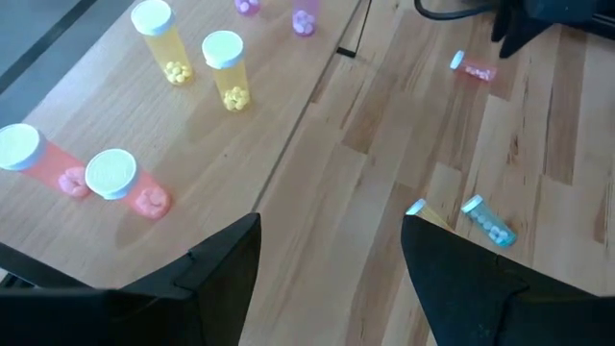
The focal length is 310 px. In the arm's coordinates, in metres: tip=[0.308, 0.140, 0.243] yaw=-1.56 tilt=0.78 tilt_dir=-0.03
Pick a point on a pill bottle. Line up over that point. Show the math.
Pill bottle: pixel (152, 15)
Where the gripper would land: (310, 289)
Error right in the image ≈ -0.115 m
Error up in the image ≈ 0.156 m
Image right, in the arm's axes = (cos(yaw), sin(yaw)) = (cos(-1.56), sin(-1.56)) = (0.011, -1.000)
Image up, in the arm's axes = (-sin(yaw), cos(yaw)) = (1.000, 0.011)
Move = error right × image right + error up × image up = -0.115 × (0.011, -1.000) + 0.156 × (1.000, 0.011) = (0.155, 0.117) m
Target = tip + move = (0.308, 0.140) + (0.155, 0.117) = (0.463, 0.257) m
Distance to move = √(0.155² + 0.117²) = 0.194 m
Lined up already (within 0.02 m)? 0.194 ≥ 0.02, so no
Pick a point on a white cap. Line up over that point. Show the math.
White cap: pixel (223, 43)
Where the gripper would land: (310, 289)
Error right in the image ≈ -0.065 m
Error up in the image ≈ 0.134 m
Image right, in the arm's axes = (cos(yaw), sin(yaw)) = (cos(-1.56), sin(-1.56)) = (0.011, -1.000)
Image up, in the arm's axes = (-sin(yaw), cos(yaw)) = (1.000, 0.011)
Move = error right × image right + error up × image up = -0.065 × (0.011, -1.000) + 0.134 × (1.000, 0.011) = (0.133, 0.066) m
Target = tip + move = (0.308, 0.140) + (0.133, 0.066) = (0.441, 0.206) m
Distance to move = √(0.133² + 0.066²) = 0.148 m
Lined up already (within 0.02 m)? 0.148 ≥ 0.02, so no
